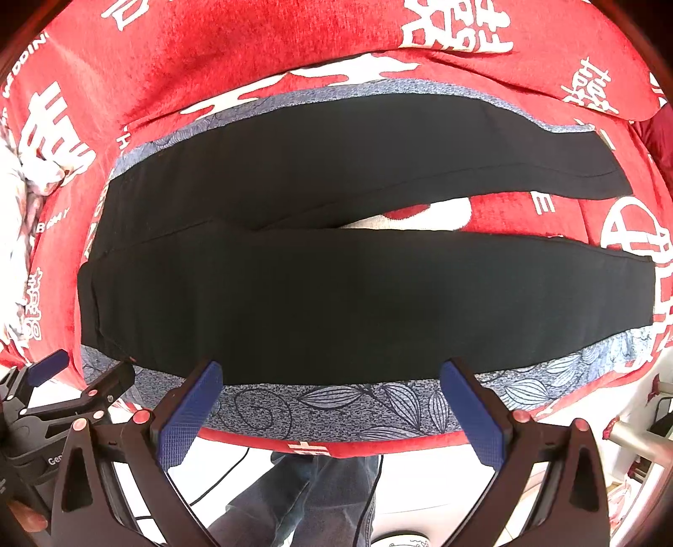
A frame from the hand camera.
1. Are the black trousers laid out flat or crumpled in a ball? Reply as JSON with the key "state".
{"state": "laid out flat"}
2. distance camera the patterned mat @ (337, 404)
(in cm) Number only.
19.0
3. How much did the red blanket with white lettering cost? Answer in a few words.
Can't tell from the photo.
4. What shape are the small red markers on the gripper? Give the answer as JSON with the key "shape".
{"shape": "round"}
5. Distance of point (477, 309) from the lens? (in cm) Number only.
18.4
